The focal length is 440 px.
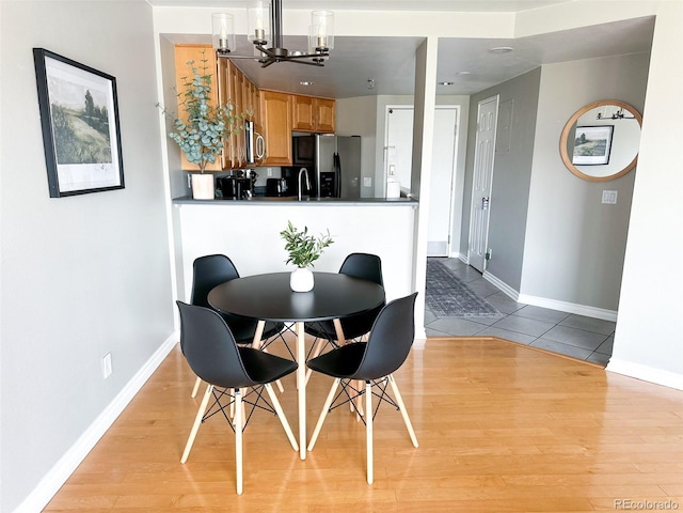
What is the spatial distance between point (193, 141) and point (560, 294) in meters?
3.65

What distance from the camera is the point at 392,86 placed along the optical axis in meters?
5.18

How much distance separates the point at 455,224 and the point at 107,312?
509cm

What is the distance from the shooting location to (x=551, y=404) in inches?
104

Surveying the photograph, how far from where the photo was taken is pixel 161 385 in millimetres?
2848

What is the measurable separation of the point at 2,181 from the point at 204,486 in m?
1.47

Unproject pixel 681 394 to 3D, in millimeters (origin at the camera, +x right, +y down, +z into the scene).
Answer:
(2140, 870, 2779)

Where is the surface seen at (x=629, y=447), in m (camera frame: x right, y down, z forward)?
(1.47, 0.97, 2.26)

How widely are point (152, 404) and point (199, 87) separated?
214cm

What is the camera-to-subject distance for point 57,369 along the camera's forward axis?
194cm

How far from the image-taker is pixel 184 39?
320 cm

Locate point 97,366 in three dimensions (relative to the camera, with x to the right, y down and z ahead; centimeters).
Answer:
(-127, 57, 230)

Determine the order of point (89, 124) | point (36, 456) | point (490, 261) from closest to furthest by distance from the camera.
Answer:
point (36, 456) → point (89, 124) → point (490, 261)

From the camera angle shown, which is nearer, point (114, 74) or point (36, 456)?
point (36, 456)

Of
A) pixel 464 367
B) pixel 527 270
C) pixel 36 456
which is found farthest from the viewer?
pixel 527 270

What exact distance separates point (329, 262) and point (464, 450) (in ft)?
6.19

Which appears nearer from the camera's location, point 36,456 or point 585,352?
point 36,456

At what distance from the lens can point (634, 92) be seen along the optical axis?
371cm

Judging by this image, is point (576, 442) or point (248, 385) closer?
point (248, 385)

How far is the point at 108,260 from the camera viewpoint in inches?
95.3

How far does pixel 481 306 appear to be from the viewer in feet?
14.8

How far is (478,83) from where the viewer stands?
513 centimetres

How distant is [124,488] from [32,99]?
66.0 inches
